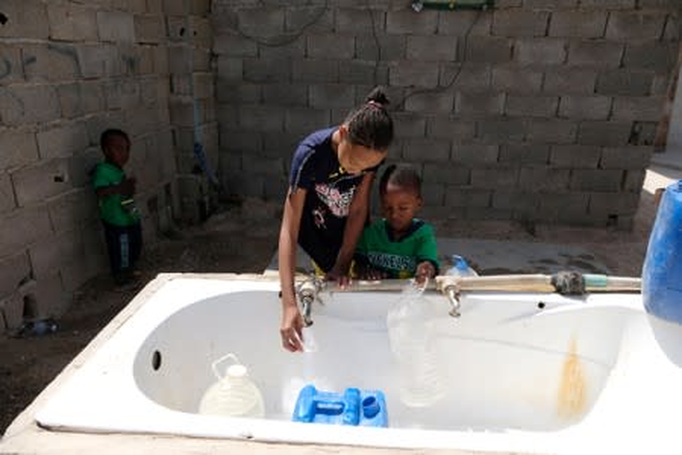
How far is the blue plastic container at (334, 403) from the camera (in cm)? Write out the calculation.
Opposite edges: (295, 403), (387, 409)
True size ≈ 32.7 cm
Apparent size = √((387 − 295)² + (409 − 403)²) = 92 px
Focal length ≈ 510 px
Distance from the camera = focal length × true size ÷ apparent size = 510 × 32.7 ÷ 92 = 181.3 cm
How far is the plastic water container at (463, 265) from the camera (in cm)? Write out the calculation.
Opposite edges: (445, 272), (478, 274)
True size ≈ 14.4 cm
Apparent size = √((478 − 445)² + (274 − 272)²) = 33 px
Distance from the camera = focal length × true size ÷ apparent size = 510 × 14.4 ÷ 33 = 222.5 cm
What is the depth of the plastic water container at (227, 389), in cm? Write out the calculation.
Opposite edges: (198, 407), (265, 407)
True size ≈ 21.8 cm
Apparent size = 265 − 198 = 67 px
Distance from the camera = focal length × true size ÷ apparent size = 510 × 21.8 ÷ 67 = 165.9 cm
